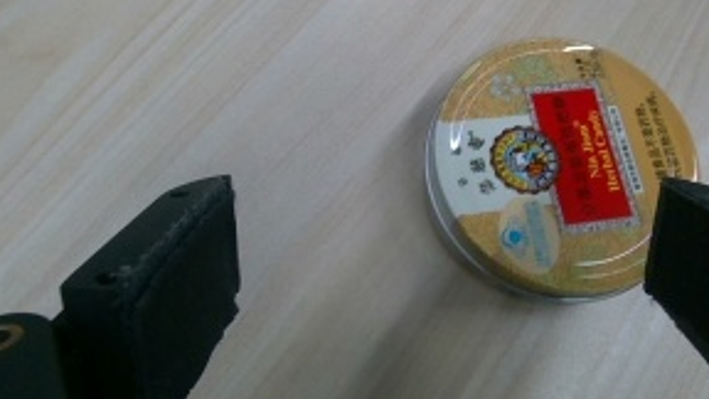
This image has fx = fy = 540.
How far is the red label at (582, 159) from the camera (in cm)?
14.6
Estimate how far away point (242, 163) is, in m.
0.154
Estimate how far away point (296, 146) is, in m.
0.157
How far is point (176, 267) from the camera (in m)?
0.072
